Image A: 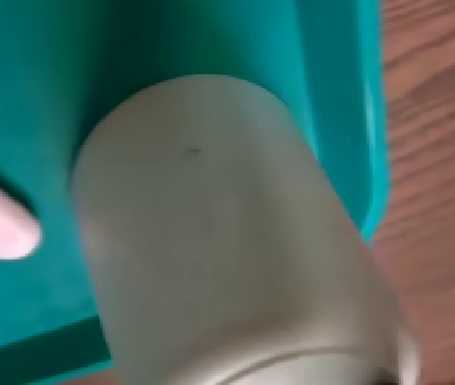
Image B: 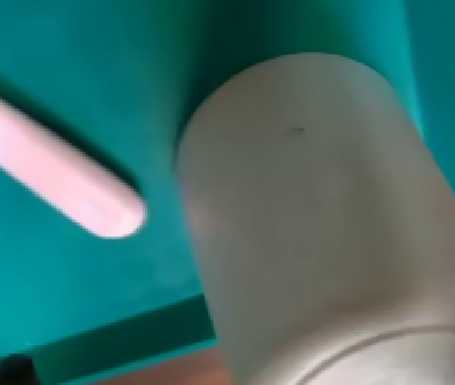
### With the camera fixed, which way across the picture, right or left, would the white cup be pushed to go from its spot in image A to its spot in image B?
Right

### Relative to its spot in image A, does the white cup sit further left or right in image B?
Right

